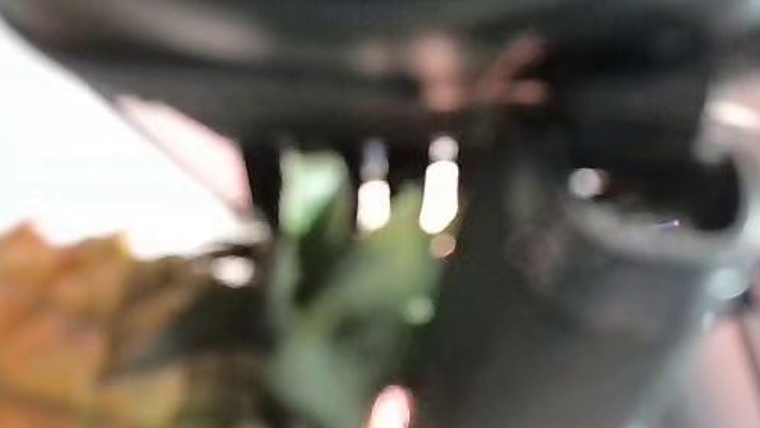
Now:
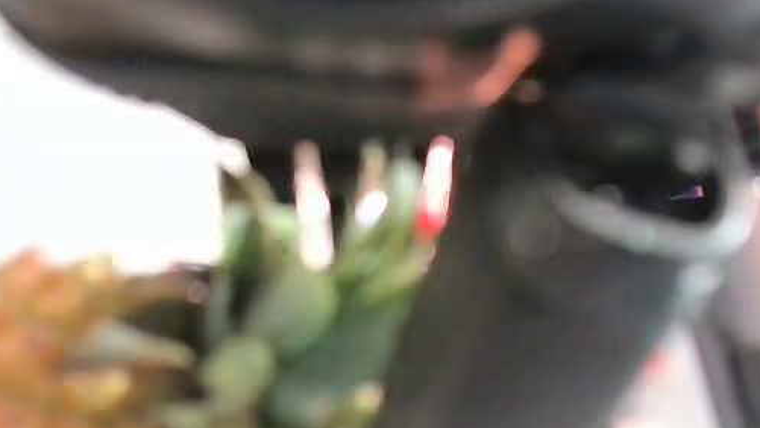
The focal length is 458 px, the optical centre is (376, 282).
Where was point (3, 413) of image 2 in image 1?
moved
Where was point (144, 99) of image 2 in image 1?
on the gripper
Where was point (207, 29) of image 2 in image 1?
on the gripper
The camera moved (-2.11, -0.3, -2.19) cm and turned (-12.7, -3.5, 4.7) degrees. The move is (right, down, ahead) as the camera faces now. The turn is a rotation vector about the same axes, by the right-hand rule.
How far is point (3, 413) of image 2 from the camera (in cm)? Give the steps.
In image 1: it moved, so can't triangulate
Depth: about 7.5 cm
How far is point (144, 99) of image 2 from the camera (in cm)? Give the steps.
In image 1: it moves with the camera, so can't triangulate
Depth: about 6.6 cm
